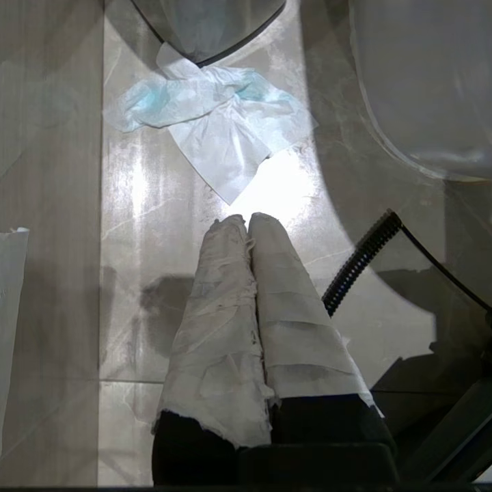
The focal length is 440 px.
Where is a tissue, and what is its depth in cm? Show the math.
Position in the image: (234, 120)
Opposite edges: (184, 155), (243, 68)
Apparent size = √((243 − 184)² + (155 − 68)²) = 105 px
True size ≈ 13.9 cm
Depth = focal length × true size / apparent size = 440 × 13.9 / 105 = 58.2 cm
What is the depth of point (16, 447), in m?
0.40
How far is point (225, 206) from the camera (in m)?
0.60
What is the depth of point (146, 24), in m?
0.59
